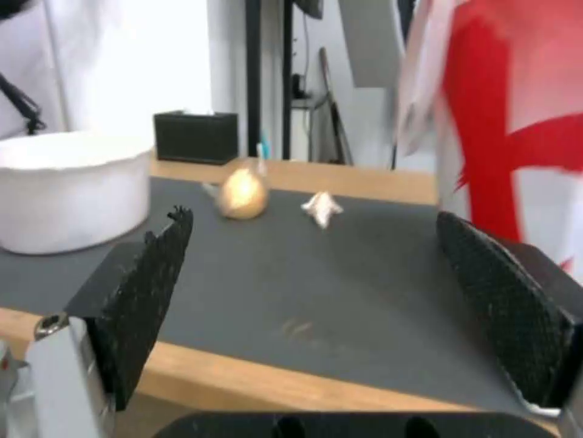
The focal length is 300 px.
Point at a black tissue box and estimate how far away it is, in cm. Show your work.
Pixel: (187, 137)
Edge pixels: (155, 136), (237, 139)
Size in the image = sqrt((237 - 155)^2 + (139 - 136)^2) = 82 px
Physical size ≈ 22.0 cm
Depth = focal length * physical size / size in the image = 300 * 22.0 / 82 = 80.5 cm
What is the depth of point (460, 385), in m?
0.246
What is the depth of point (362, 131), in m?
2.967
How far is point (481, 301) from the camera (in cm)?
9.7
